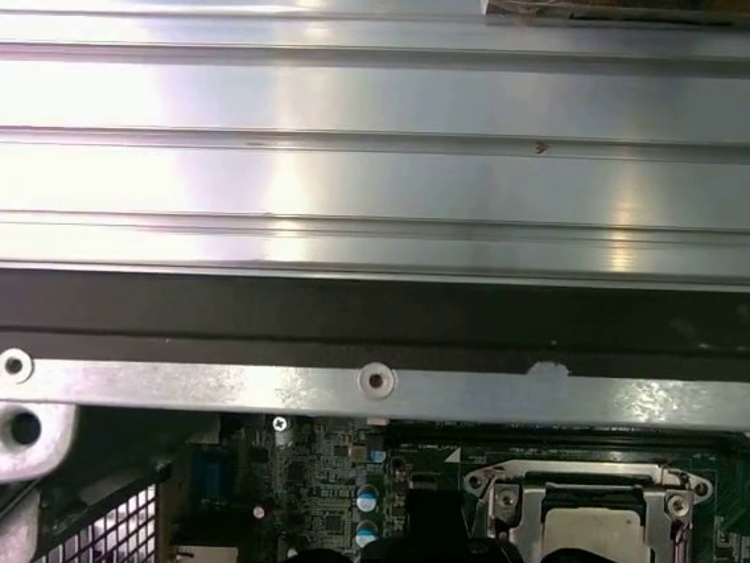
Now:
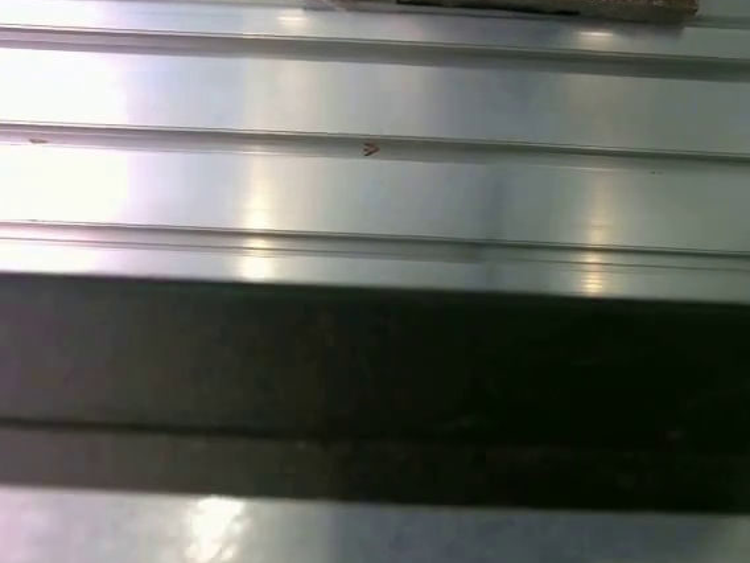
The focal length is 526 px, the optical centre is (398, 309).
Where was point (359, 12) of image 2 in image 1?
[537, 27]
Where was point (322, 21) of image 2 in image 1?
[503, 35]
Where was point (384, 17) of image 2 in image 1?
[556, 31]
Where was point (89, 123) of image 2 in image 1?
[302, 128]
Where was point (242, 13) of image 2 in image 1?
[432, 29]
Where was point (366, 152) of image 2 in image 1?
[538, 150]
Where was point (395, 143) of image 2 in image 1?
[564, 143]
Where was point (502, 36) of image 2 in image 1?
[659, 46]
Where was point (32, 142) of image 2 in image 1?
[253, 145]
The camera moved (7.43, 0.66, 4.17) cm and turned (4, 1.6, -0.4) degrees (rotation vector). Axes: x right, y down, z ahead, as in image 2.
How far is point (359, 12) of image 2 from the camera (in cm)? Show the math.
Same point in image 1: (537, 27)
Lens distortion: small
Without the rotation = (537, 27) rotated by (-4, -1.6, 0.4) degrees = (519, 75)
Disparity in x = 519 - 359 = 160 px
Pixels from centre = 519 - 398 = 121 px
Depth = (focal length · move right - pixels from centre · move ahead) / disparity = (526 · 7.43 - 121 · 4.17) / 160 = (3908.18 - 504.57) / 160 = 3403.61 / 160 = 21.3 cm
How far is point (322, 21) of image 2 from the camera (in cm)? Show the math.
Same point in image 1: (503, 35)
Lens distortion: small
Without the rotation = (503, 35) rotated by (-4, -1.6, 0.4) degrees = (486, 82)
Disparity in x = 486 - 322 = 164 px
Pixels from centre = 486 - 398 = 88 px
Depth = (focal length · move right - pixels from centre · move ahead) / disparity = (526 · 7.43 - 88 · 4.17) / 164 = (3908.18 - 366.96) / 164 = 3541.22 / 164 = 21.6 cm
